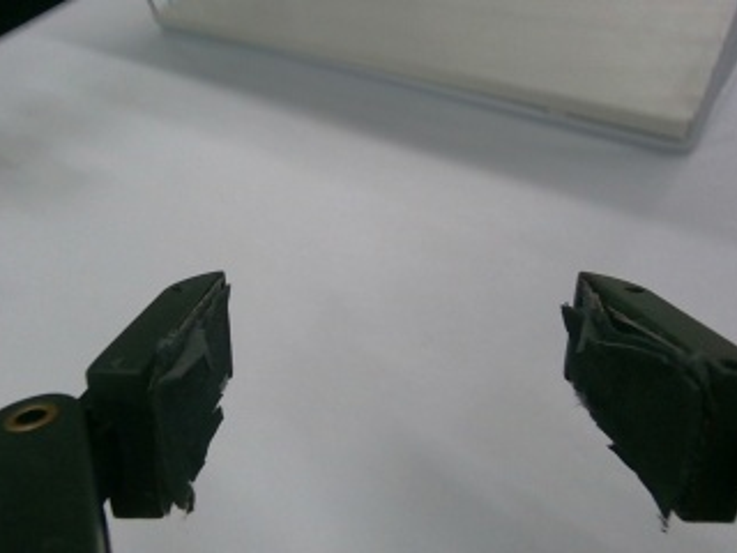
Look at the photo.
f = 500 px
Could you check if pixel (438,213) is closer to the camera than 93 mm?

No

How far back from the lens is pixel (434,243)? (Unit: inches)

It's 8.5 in away.

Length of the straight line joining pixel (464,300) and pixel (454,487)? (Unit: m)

approx 0.070 m

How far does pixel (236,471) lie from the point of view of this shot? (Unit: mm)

Roughly 170 mm.

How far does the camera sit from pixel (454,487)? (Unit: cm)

Its depth is about 15.5 cm.

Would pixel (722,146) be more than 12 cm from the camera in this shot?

Yes

